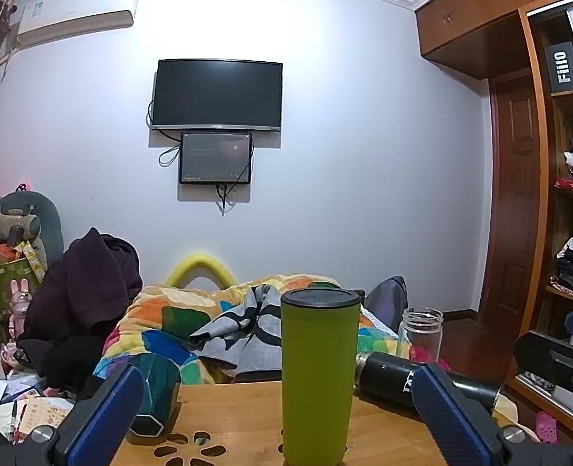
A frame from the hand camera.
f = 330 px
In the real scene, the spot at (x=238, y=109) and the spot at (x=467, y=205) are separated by 184.7 centimetres, point to point.
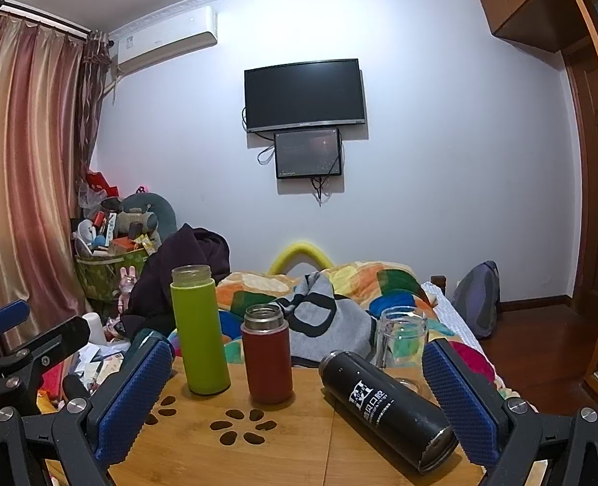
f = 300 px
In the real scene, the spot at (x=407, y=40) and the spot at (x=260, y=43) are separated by 100.5 centimetres, point to point.
